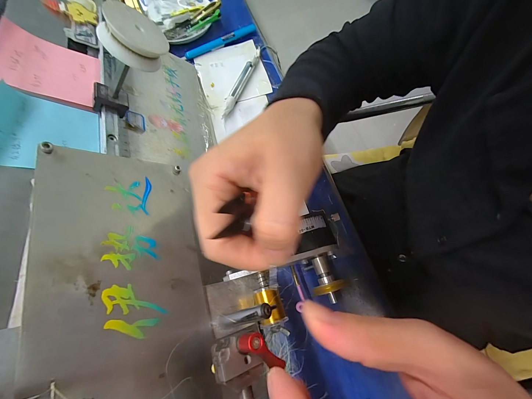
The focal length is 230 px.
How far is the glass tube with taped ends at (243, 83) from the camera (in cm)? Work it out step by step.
Edges: (260, 48), (221, 117)
Real size across the line of sight ≈ 13.1 cm
Size in pixels = sqrt((260 - 221)^2 + (117 - 48)^2) = 79 px
Distance from the camera = focal length * real size / size in pixels = 230 * 13.1 / 79 = 38.1 cm
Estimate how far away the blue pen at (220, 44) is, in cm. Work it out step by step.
Edges: (185, 57), (256, 27)
Real size across the line of sight ≈ 14.0 cm
Size in pixels = sqrt((256 - 185)^2 + (57 - 27)^2) = 77 px
Distance from the camera = focal length * real size / size in pixels = 230 * 14.0 / 77 = 41.8 cm
